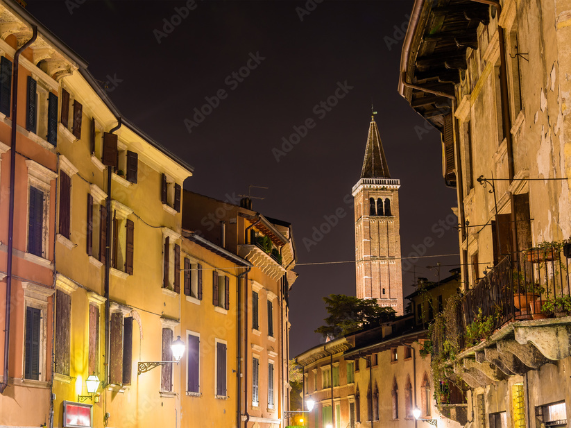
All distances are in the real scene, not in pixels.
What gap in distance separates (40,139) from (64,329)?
4619mm

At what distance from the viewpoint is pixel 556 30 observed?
44.6ft

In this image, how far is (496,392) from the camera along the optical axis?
67.1 ft

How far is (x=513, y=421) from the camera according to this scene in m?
18.6

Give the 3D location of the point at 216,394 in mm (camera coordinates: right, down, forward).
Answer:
(-2692, 7068, 32723)

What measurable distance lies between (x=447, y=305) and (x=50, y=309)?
9.61 m

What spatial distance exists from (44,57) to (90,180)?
433 cm

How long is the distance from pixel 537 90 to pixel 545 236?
2589 millimetres

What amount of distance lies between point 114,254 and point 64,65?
6555 millimetres

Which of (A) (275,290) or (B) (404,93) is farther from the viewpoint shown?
(A) (275,290)

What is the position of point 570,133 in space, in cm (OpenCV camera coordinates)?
(451, -127, 1336)

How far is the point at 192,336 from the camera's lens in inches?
1213

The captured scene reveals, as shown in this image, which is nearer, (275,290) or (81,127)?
(81,127)

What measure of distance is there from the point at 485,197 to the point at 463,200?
130 inches

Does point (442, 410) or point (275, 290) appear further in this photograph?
point (275, 290)

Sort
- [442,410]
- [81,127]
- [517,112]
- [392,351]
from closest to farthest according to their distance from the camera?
[517,112], [81,127], [442,410], [392,351]

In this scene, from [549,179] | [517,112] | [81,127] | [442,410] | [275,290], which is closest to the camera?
[549,179]

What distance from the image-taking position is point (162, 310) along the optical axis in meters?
28.0

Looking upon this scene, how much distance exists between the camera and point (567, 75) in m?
13.4

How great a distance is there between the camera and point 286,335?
165 feet

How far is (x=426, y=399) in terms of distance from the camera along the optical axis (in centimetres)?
4693

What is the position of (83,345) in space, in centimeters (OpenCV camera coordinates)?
(-523, 340, 2155)

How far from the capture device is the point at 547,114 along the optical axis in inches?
561
